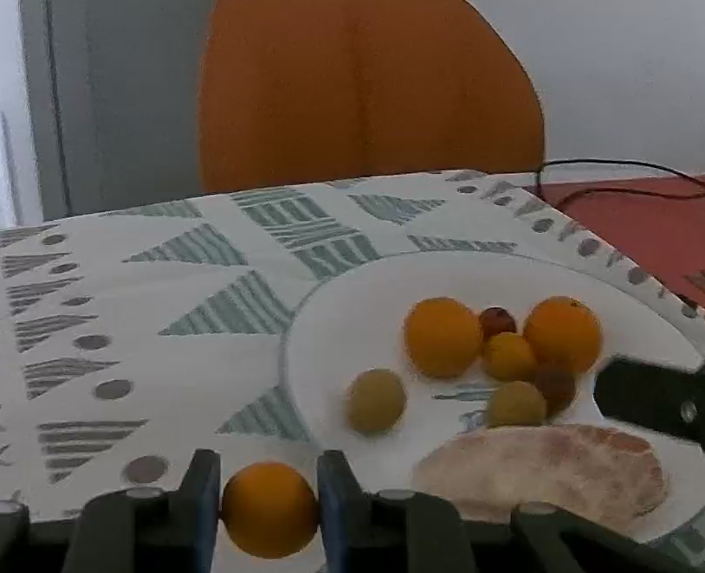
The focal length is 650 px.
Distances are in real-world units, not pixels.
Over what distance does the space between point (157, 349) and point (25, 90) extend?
1.40m

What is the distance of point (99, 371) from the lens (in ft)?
0.96

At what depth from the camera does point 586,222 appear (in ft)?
1.74

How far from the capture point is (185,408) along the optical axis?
28.1 cm

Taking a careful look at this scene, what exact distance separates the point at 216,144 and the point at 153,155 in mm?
1079

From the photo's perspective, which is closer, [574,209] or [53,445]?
[53,445]

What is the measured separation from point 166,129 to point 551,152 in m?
0.99

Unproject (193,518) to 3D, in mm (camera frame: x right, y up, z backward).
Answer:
(-26, -39, -101)

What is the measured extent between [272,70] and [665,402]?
0.63 m

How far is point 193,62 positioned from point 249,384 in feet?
4.83

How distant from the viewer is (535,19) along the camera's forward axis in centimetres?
113.2

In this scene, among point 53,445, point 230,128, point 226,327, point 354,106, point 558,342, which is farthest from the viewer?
point 354,106

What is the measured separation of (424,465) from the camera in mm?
242

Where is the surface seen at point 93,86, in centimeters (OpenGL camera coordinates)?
(-64.4, 51.4, -148.3)

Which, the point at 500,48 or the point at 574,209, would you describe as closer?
the point at 574,209

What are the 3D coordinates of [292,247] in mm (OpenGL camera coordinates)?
(-39, 26, -421)

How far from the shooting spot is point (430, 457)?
0.802 feet

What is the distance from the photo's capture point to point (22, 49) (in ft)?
4.45

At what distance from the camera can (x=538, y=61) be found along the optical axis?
116.1 centimetres

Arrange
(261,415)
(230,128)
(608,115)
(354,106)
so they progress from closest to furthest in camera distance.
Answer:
(261,415), (230,128), (354,106), (608,115)

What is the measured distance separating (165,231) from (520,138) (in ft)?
1.79

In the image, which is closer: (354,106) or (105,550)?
(105,550)

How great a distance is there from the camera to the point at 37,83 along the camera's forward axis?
1.40 metres
